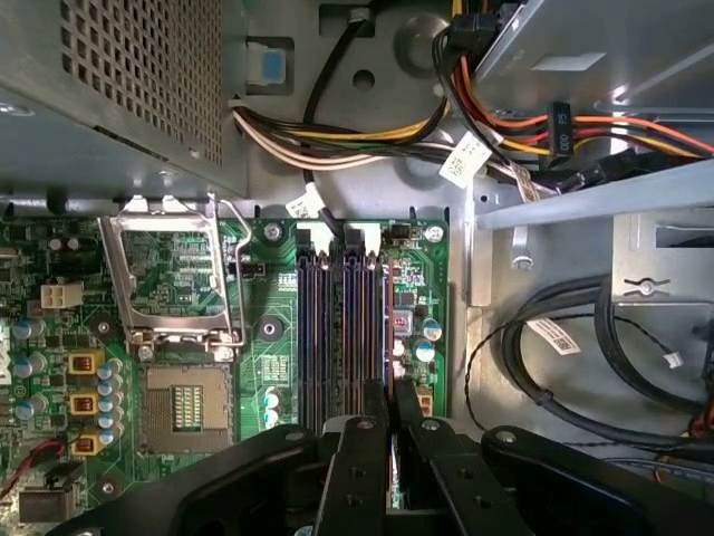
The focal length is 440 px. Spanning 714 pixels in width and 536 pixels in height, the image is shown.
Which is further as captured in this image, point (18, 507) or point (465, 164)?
point (18, 507)

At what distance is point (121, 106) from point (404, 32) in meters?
0.15

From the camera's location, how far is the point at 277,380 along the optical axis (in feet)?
0.66

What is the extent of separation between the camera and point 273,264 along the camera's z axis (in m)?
0.20

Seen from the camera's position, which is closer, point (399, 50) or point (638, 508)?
point (638, 508)

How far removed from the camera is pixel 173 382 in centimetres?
19.8

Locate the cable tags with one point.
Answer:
(460, 164)

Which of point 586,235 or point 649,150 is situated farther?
point 586,235

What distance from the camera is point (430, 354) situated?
192 mm

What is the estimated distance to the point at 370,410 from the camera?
5.35 inches

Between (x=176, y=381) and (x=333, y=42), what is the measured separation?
6.67 inches

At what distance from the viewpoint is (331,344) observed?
0.637ft

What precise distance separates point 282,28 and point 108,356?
169 mm

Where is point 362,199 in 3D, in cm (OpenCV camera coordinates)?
(0.2, -3.4, 20.5)

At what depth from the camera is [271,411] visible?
201 millimetres

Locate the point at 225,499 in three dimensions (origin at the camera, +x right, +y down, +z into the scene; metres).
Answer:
(-0.027, 0.046, 0.090)

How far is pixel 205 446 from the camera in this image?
20.0 centimetres

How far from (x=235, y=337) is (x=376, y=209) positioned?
0.09 m
